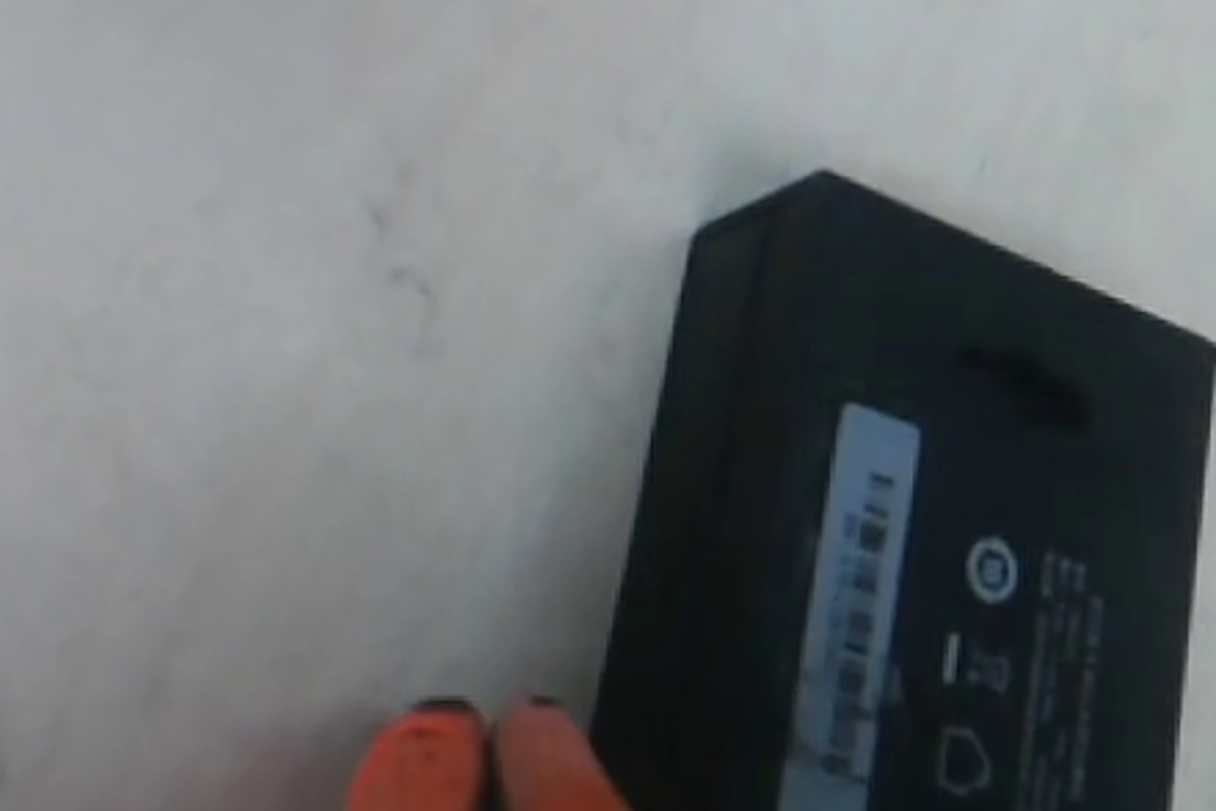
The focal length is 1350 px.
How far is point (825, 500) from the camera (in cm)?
12.1
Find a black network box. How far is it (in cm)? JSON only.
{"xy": [894, 677], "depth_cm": 12.1}
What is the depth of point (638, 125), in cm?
14.4
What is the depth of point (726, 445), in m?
0.126
